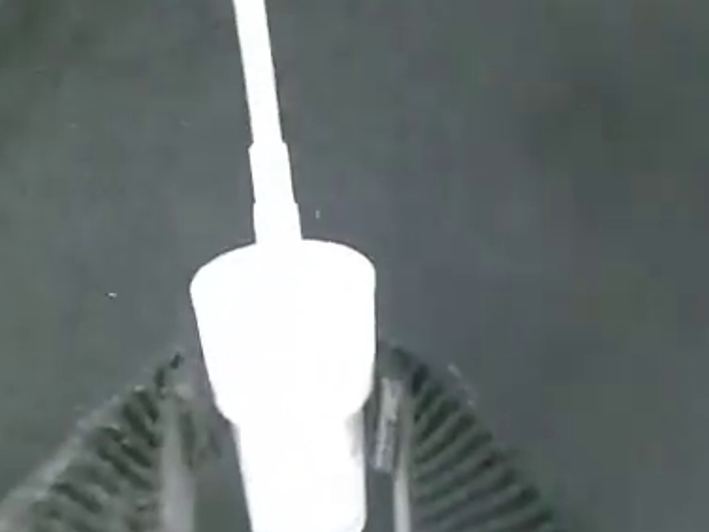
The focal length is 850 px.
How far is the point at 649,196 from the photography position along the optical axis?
0.803 ft

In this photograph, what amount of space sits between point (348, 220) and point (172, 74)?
2.38 inches

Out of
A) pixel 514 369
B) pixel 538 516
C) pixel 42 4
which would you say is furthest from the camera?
pixel 514 369

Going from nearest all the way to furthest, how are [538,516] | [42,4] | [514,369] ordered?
[538,516], [42,4], [514,369]

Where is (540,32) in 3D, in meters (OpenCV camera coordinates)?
(0.050, -0.062, 0.227)

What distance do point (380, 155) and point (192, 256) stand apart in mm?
58

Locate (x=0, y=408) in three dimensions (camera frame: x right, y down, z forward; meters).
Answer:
(-0.097, 0.039, 0.235)

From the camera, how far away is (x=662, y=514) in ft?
0.907

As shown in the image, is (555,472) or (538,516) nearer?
(538,516)

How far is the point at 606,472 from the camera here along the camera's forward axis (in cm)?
26.9

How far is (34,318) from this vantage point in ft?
0.753

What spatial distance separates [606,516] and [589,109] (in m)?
0.130

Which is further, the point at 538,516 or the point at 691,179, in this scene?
the point at 691,179

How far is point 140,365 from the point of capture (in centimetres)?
23.7

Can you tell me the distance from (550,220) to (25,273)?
144 mm

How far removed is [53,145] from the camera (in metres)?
0.217

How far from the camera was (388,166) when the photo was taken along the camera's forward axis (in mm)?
231

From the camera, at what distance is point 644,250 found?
24.9cm

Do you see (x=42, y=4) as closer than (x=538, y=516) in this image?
No

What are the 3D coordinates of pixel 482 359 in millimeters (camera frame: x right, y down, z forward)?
(38, 28, 252)

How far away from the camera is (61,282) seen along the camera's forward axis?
0.747 ft

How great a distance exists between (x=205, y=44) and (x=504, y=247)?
0.099 m

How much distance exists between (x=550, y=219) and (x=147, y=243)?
112 mm
